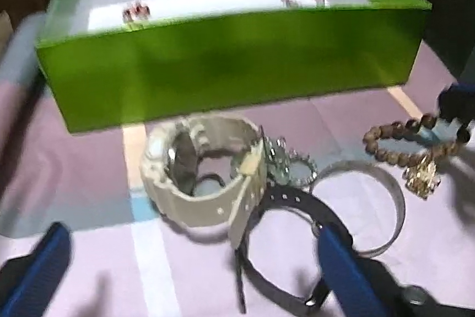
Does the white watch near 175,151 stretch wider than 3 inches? nope
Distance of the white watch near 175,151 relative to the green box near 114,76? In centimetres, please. 6.4 centimetres
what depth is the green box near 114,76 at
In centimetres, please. 19.5 centimetres
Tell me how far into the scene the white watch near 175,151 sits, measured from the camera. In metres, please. 0.164 metres
